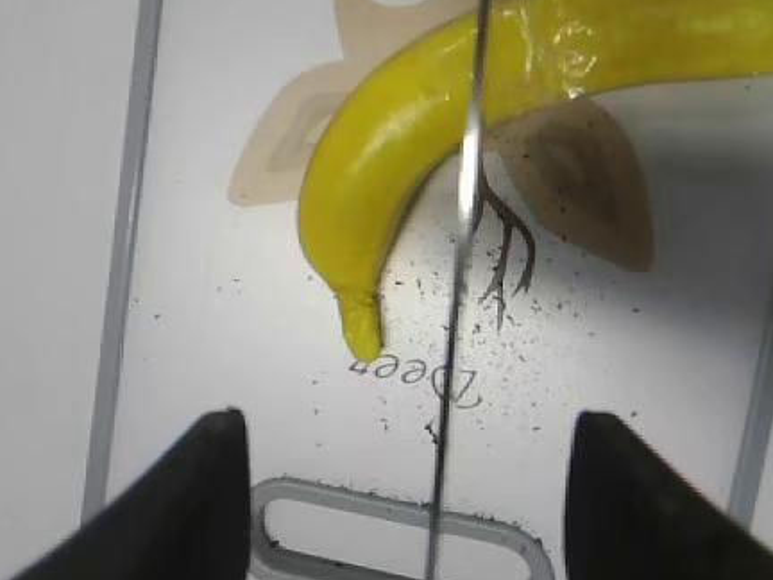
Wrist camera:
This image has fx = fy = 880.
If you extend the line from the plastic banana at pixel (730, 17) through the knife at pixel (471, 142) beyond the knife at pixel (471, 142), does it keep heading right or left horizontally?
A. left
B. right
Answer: A. left
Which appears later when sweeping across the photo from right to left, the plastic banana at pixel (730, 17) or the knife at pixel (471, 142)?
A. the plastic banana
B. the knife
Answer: B. the knife
